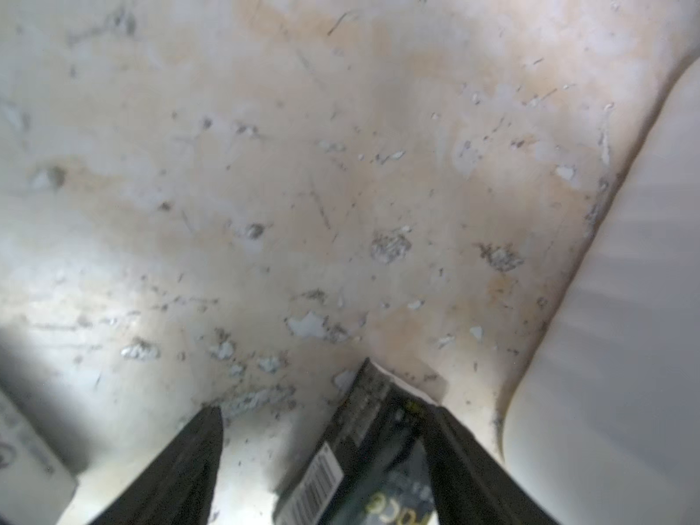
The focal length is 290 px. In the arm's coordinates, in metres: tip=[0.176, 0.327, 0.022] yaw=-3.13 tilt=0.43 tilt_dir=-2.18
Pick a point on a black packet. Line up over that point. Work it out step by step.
Black packet: at (372, 455)
Spot straight below the gripper: (303, 399)
Gap right in the picture ≈ 0.016 m
Gap up in the picture ≈ -0.005 m
Picture right, in the arm's axes = (cos(yaw), sin(yaw)) = (cos(-3.13), sin(-3.13)) = (-1.000, -0.012)
Picture up, in the arm's axes = (-sin(yaw), cos(yaw)) = (0.012, -1.000)
Move = gap right · picture right + gap up · picture up = 0.016 · (-1.000, -0.012) + (-0.005) · (0.012, -1.000) = (-0.016, 0.005) m
Target = tip + move = (0.176, 0.327) + (-0.016, 0.005) = (0.160, 0.332) m
Distance to move = √((-0.016)² + 0.005²) = 0.017 m
Already lined up (within 0.02 m)? 0.017 < 0.02, so yes
